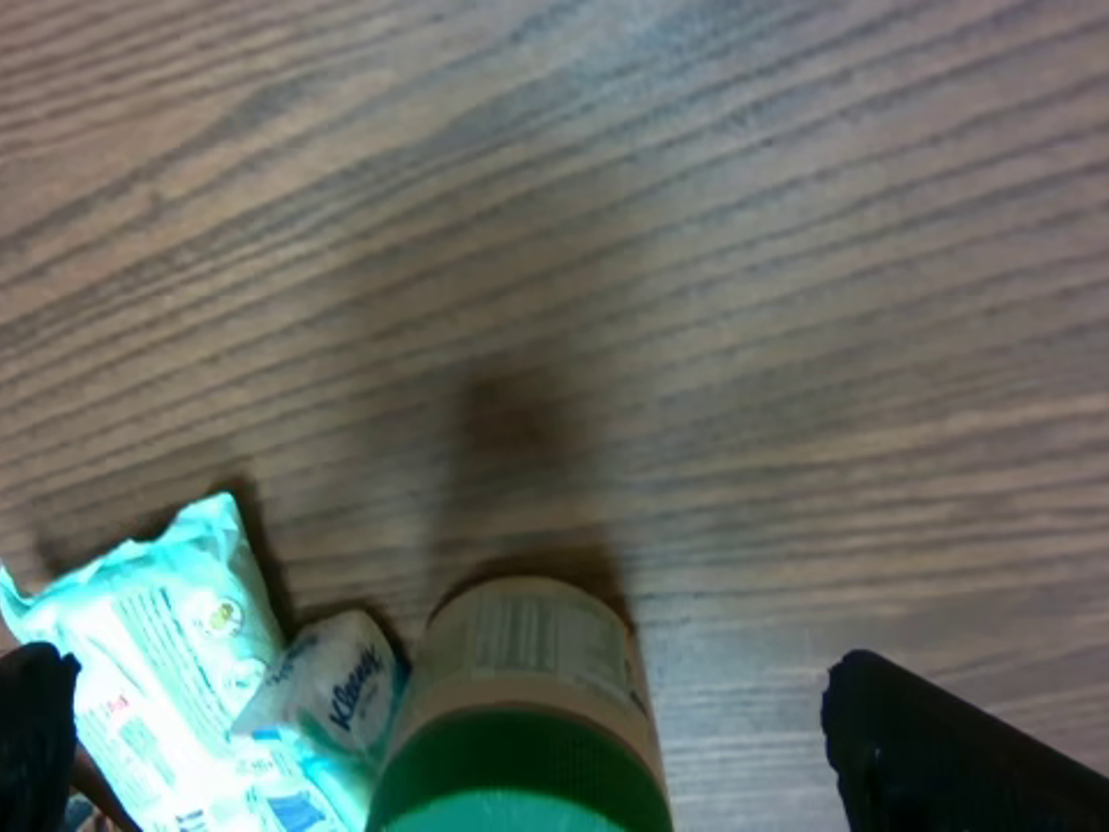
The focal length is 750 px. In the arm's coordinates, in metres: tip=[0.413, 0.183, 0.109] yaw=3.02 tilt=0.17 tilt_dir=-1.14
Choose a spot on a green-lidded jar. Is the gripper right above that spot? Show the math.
Green-lidded jar: at (525, 752)
Spot straight below the gripper: (509, 423)
Gap right in the image ~ 0.008 m
Gap up in the image ~ -0.043 m
Image right, in the arm's axes = (cos(yaw), sin(yaw)) = (cos(3.02), sin(3.02)) = (-0.993, 0.121)
Image up, in the arm's axes = (-sin(yaw), cos(yaw)) = (-0.121, -0.993)
Move = gap right * image right + gap up * image up = 0.008 * (-0.993, 0.121) + (-0.043) * (-0.121, -0.993) = (-0.003, 0.044) m
New position = tip + move = (0.413, 0.183) + (-0.003, 0.044) = (0.410, 0.227) m
Distance to move = sqrt((-0.003)**2 + 0.044**2) = 0.044 m
Lined up (within 0.02 m)? 0.044 >= 0.02, so no
